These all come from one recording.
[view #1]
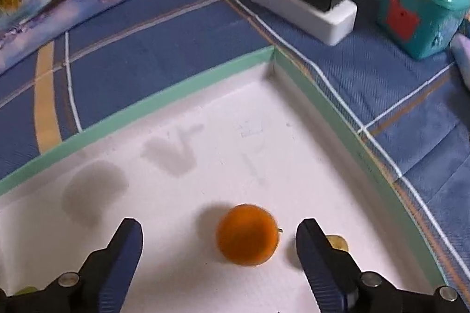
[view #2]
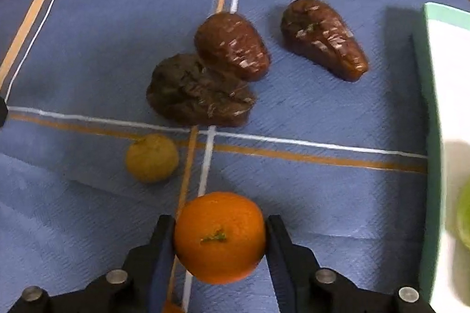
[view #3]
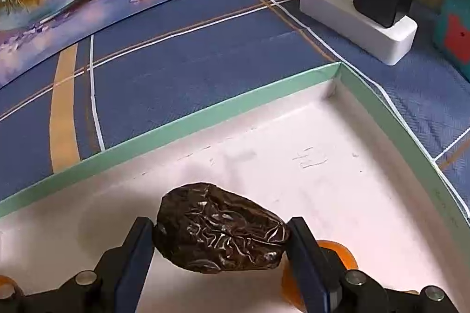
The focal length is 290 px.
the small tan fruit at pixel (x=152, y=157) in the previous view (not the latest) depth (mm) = 140
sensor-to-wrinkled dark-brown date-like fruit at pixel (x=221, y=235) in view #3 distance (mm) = 105
